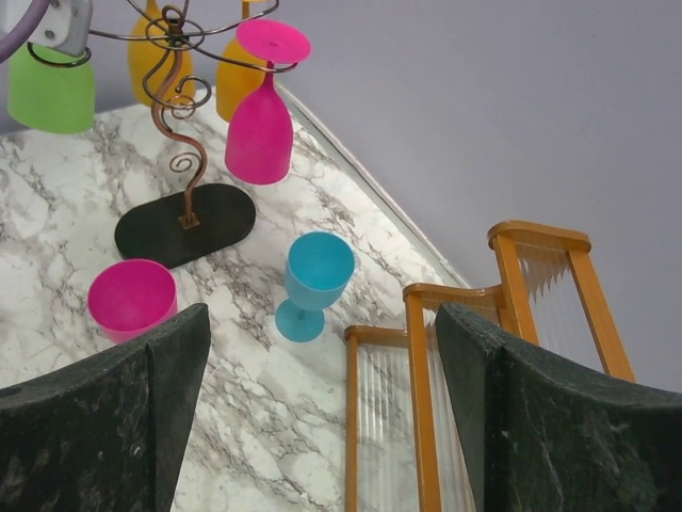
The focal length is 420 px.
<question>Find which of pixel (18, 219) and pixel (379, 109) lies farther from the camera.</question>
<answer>pixel (379, 109)</answer>
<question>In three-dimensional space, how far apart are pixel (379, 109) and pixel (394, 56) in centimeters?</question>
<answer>9.8</answer>
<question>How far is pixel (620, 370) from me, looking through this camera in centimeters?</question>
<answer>35.7</answer>
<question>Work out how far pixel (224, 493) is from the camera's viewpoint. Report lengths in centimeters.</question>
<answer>48.8</answer>
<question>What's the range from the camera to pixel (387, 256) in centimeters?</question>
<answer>73.9</answer>
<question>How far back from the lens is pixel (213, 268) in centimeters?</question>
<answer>64.5</answer>
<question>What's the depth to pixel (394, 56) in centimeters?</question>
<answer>67.7</answer>
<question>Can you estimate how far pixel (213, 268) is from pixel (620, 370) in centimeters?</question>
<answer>53.0</answer>
